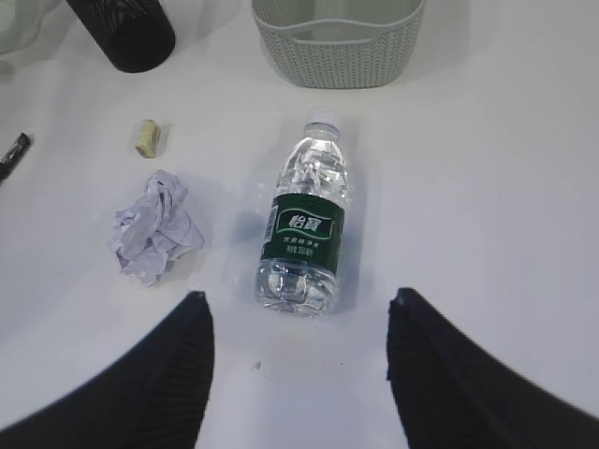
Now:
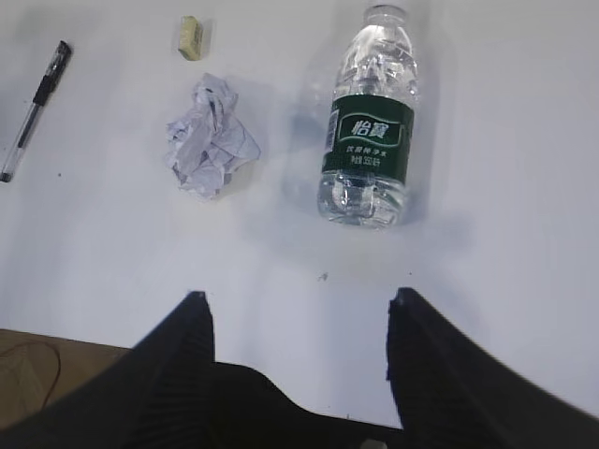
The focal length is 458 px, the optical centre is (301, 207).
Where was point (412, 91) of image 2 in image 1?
[343, 194]
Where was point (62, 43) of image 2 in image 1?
[22, 135]
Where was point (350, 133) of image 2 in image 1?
[287, 225]
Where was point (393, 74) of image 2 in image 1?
[326, 179]
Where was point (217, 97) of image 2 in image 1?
[167, 190]
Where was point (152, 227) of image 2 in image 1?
[85, 314]
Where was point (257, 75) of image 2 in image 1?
[207, 174]
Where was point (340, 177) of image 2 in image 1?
[276, 265]
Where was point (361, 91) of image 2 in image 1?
[299, 191]
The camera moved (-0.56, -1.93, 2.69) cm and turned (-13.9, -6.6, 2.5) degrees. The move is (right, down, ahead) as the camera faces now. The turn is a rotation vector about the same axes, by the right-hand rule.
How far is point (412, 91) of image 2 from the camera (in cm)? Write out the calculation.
In image 1: (343, 194)
Lens distortion: small
With the camera's turn undone = (343, 194) rotated by (13.9, 6.6, -2.5) degrees = (397, 75)
Disparity in y = 75 - 91 = -16 px
Pixels from centre = 75 - 207 = -132 px
Depth = (focal length * move down - pixels from centre * move ahead) / disparity = (458 * (-1.93) - (-132) * 2.69) / (-16) = (-883.94 - (-355.08)) / (-16) = -528.86 / (-16) = 33.1 cm
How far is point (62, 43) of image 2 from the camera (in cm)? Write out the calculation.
In image 1: (22, 135)
Lens distortion: small
With the camera's turn undone = (22, 135) rotated by (13.9, 6.6, -2.5) degrees = (70, 34)
Disparity in y = 34 - 43 = -9 px, too small to triangulate
Estimated depth ≈ 46.1 cm
